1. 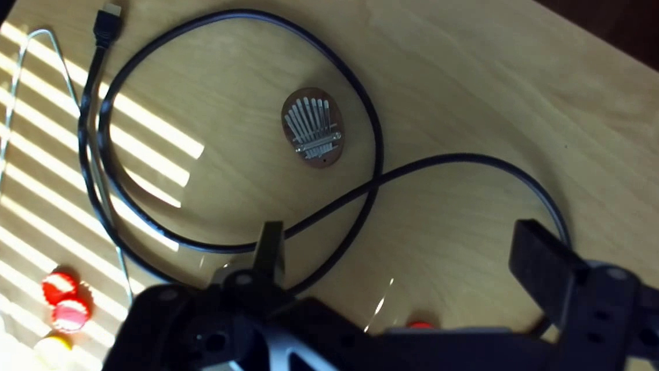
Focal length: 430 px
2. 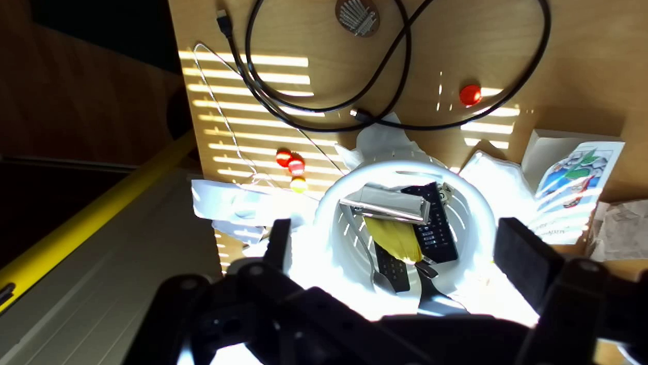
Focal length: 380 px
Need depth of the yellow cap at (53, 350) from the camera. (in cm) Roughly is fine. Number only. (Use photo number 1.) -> 40
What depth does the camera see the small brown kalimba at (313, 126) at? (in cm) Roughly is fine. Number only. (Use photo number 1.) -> 36
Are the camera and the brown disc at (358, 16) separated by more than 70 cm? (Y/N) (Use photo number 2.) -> N.
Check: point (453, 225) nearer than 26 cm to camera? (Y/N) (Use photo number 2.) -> N.
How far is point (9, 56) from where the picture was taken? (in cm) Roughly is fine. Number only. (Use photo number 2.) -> 155
